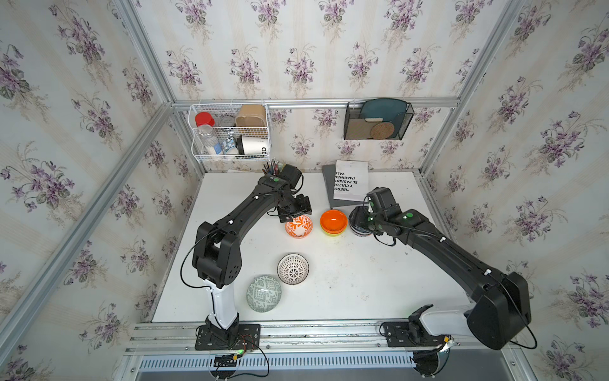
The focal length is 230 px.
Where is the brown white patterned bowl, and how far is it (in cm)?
(293, 269), 87.7 cm
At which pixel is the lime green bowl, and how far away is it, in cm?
(330, 235), 97.7 cm
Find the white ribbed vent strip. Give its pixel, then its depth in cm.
(195, 364), 70.3 cm
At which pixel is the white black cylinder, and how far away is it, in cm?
(246, 145), 93.8 cm
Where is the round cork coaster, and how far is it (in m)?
(379, 130), 0.990 m
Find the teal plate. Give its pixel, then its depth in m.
(392, 111), 0.972 m
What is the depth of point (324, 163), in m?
1.243
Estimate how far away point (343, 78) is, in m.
0.921
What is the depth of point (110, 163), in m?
0.701
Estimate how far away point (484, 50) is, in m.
0.823
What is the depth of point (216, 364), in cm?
72.7
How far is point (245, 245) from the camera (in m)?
0.972
